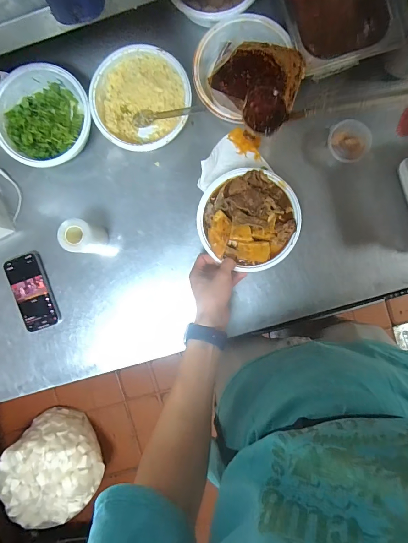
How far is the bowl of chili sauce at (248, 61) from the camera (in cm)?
55.2
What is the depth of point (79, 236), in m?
0.541
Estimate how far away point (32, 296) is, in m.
0.612
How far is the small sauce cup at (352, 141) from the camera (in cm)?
56.0
